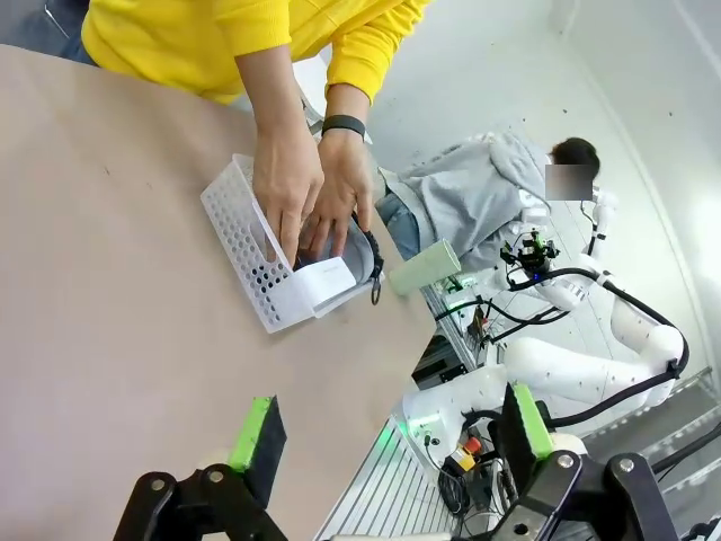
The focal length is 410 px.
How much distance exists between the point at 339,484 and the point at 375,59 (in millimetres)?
642

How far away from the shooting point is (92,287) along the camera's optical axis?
289mm

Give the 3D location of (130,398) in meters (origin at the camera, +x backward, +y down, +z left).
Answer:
(-0.276, 0.095, 0.180)

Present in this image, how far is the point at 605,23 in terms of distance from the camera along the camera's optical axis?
2030mm

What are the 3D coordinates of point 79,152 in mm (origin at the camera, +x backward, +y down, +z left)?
(-324, -122, 277)

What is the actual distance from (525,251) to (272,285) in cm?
85.5

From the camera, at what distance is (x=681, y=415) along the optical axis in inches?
101.81

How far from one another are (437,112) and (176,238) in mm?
3385

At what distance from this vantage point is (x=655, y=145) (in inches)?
94.14

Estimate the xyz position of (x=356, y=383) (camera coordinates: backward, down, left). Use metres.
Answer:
(-0.597, 0.160, 0.006)

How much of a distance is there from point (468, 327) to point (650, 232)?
1.991 m

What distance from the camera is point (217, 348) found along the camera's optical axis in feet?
1.280

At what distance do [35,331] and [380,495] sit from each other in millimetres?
704

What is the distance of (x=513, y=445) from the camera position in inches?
4.55

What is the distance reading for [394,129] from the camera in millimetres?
3539

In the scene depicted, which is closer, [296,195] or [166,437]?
[166,437]

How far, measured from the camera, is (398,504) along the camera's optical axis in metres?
0.774

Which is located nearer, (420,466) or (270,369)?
(270,369)

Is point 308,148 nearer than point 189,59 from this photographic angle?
Yes

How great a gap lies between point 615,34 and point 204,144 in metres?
2.808

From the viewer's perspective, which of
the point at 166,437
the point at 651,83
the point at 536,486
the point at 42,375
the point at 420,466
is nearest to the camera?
the point at 536,486

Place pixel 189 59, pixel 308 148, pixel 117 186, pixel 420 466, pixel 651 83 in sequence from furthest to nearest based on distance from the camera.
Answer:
pixel 651 83, pixel 420 466, pixel 189 59, pixel 308 148, pixel 117 186

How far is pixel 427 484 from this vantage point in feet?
3.029
